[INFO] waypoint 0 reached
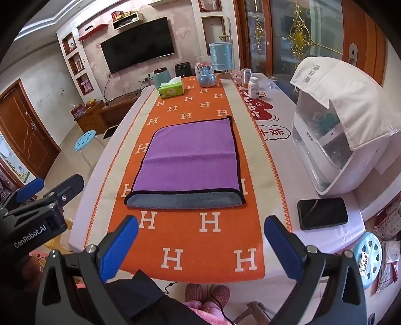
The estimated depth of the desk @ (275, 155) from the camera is 409 mm.
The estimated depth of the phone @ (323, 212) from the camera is 269 mm.
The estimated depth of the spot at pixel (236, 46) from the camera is 1461 mm.
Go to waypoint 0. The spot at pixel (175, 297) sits 756 mm from the camera.
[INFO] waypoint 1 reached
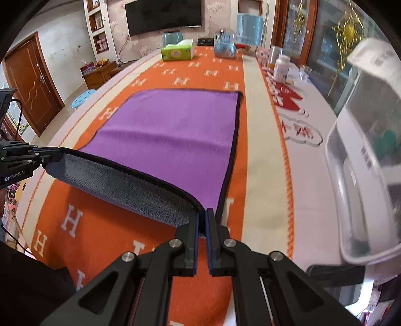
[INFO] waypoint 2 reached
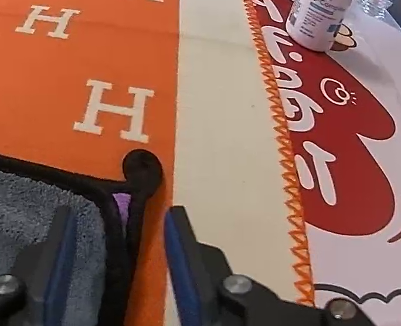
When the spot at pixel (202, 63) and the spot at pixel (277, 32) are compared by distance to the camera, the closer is the spot at pixel (202, 63).
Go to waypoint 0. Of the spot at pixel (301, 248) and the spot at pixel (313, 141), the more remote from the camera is the spot at pixel (313, 141).
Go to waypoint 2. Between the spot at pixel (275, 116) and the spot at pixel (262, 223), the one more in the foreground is the spot at pixel (262, 223).
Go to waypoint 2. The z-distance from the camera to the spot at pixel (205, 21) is 304 mm.
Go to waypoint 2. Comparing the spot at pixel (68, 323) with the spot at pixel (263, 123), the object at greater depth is the spot at pixel (263, 123).
